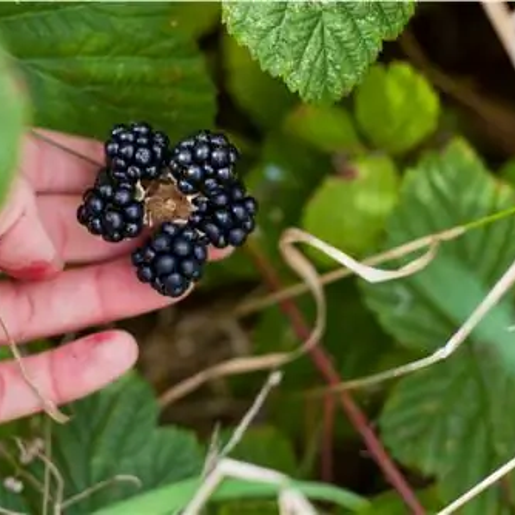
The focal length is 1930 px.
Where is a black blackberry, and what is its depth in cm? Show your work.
Location: (171, 259)
Edge pixels: (141, 281), (199, 235)
Span in the image = sqrt((199 - 141)**2 + (281 - 235)**2) = 74 px
Actual span ~ 2.1 cm
Distance from the camera = focal length * actual span / span in the image = 1930 * 2.1 / 74 = 54.8 cm
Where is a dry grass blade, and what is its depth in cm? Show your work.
Location: (319, 299)
Edge pixels: (162, 404), (455, 232)
Span in the image = sqrt((455 - 162)**2 + (404 - 232)**2) = 340 px
Actual span ~ 10.3 cm
Distance from the camera = focal length * actual span / span in the image = 1930 * 10.3 / 340 = 58.5 cm
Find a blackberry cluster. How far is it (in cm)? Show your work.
Location: (168, 202)
Edge pixels: (105, 156), (239, 245)
Span in the image = sqrt((239 - 105)**2 + (245 - 156)**2) = 161 px
Actual span ~ 4.4 cm
Distance from the camera = focal length * actual span / span in the image = 1930 * 4.4 / 161 = 52.7 cm
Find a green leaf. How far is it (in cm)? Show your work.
Location: (353, 207)
Edge pixels: (315, 259), (390, 159)
Span in the image = sqrt((390 - 315)**2 + (259 - 159)**2) = 125 px
Actual span ~ 4.0 cm
Distance from the camera = focal length * actual span / span in the image = 1930 * 4.0 / 125 = 61.8 cm
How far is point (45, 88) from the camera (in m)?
0.573
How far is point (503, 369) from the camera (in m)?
0.583
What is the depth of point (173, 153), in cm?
53.4
